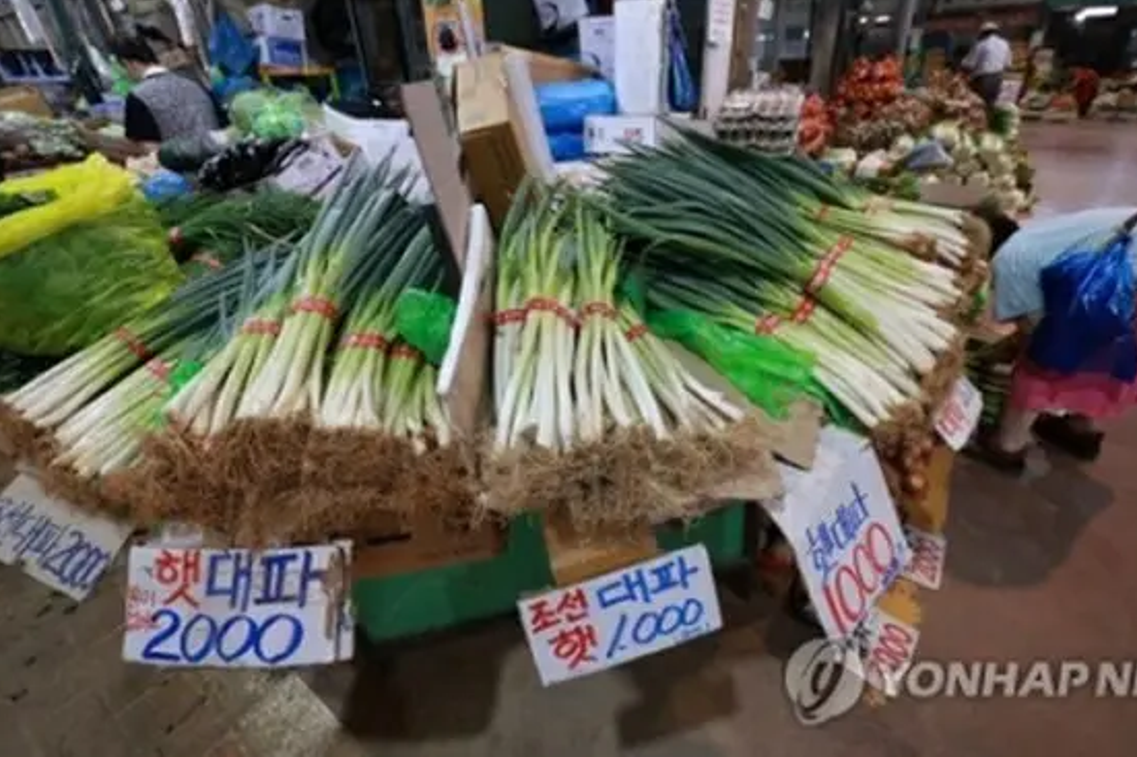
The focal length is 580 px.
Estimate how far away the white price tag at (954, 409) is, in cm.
143.8
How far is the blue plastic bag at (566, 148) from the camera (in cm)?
361.1
